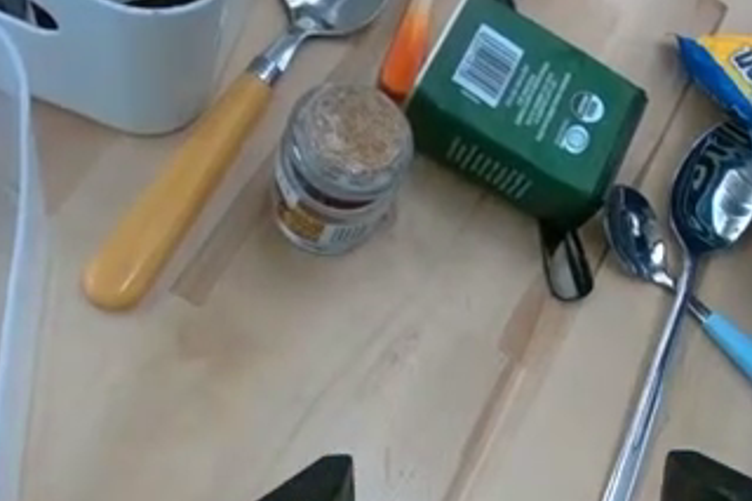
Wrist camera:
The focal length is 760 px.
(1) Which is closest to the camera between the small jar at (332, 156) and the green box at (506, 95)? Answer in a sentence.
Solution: Between the small jar at (332, 156) and the green box at (506, 95), the one more in the foreground is the small jar.
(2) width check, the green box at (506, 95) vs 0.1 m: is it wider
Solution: no
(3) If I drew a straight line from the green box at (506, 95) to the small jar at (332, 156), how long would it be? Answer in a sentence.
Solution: The estimated distance from the small jar at (332, 156) to the green box at (506, 95) is 8.5 cm.
